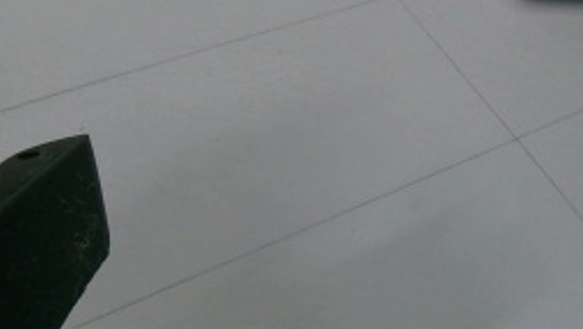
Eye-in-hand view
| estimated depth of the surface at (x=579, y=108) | 20.0 cm |
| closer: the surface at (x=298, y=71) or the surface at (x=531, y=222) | the surface at (x=531, y=222) |
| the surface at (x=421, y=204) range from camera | 17.4 cm |
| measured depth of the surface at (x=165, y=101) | 19.7 cm |
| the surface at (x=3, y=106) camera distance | 19.4 cm |
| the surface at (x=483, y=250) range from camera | 16.4 cm |
